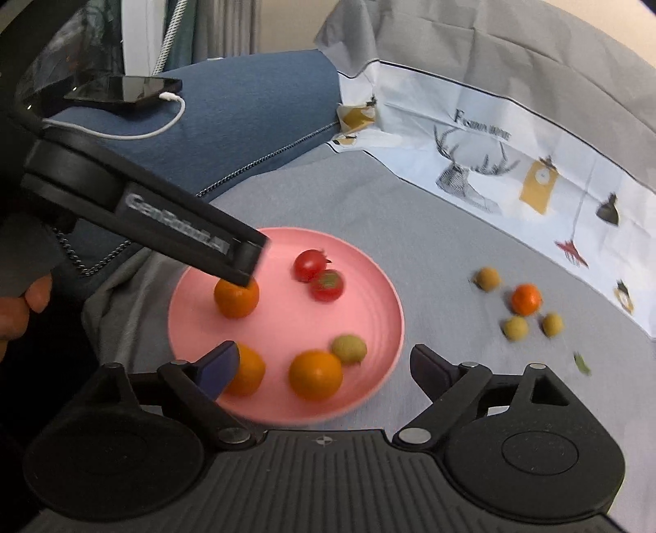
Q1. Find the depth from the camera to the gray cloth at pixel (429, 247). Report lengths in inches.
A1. 14.8in

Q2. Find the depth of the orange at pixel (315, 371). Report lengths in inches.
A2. 8.2in

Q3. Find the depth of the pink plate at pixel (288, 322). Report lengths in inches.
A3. 10.5in

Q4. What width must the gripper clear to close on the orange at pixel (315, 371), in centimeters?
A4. 3.9cm

